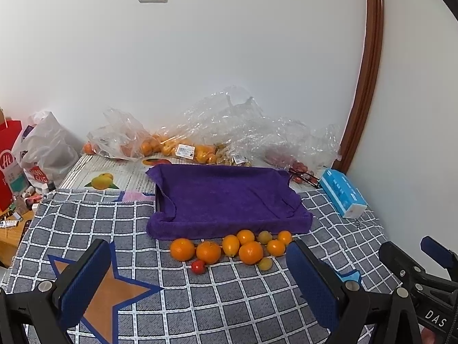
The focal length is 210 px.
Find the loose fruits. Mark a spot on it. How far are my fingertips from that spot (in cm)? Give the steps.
Where the fingertips would meet: pixel (199, 235), depth: about 13.1 cm
Loose fruits: pixel (230, 248), depth: about 34.5 cm
Ahead = object depth - fingertip depth = 34.5 - 13.1 = 21.4 cm
Right of the fingertips: about 5.3 cm
Down from the fingertips: about 8.0 cm
Distance = sqrt(ahead^2 + right^2 + down^2) = sqrt(21.4^2 + 5.3^2 + 8.0^2) = 23.5 cm
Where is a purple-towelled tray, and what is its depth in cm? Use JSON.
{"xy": [223, 196], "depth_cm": 49.1}
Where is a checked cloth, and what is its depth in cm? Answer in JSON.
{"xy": [168, 319], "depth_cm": 24.2}
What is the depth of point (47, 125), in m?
0.49
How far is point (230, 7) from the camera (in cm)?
46.1
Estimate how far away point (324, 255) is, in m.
0.36
